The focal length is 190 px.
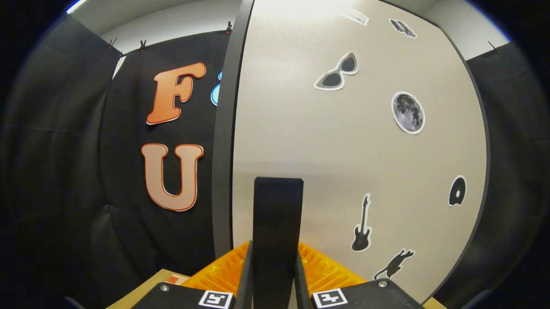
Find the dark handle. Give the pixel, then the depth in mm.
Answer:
[277,238], 114 mm

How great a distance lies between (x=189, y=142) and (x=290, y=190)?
65.8cm

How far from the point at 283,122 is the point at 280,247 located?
111 millimetres

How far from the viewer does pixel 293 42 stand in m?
0.16

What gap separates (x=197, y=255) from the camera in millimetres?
651

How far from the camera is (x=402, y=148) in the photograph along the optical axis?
15.5 centimetres

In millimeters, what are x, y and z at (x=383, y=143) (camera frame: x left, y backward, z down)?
(-99, -155, -12)

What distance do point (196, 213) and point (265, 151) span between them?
634mm

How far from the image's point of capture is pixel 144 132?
691 mm

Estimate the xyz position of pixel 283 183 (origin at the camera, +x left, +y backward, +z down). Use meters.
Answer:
(-0.005, -0.118, 0.021)

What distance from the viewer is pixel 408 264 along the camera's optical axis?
147 mm

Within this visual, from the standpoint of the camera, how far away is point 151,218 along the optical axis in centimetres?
66.0

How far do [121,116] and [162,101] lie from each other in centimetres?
26.1

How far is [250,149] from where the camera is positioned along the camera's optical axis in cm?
15.8

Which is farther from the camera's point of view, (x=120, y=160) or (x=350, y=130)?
(x=120, y=160)

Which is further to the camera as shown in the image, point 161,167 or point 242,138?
point 161,167

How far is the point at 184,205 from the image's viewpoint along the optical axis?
0.66 meters

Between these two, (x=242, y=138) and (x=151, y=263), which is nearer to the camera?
(x=242, y=138)
